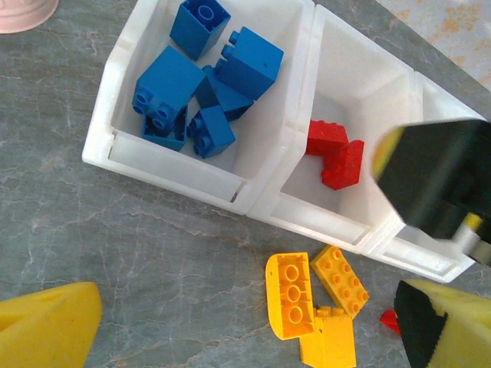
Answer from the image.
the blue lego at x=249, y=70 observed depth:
22.5 cm.
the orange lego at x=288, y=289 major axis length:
6.4 cm.
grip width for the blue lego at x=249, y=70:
4.5 cm.
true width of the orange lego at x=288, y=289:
3.7 cm.
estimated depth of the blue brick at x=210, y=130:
23.0 cm.
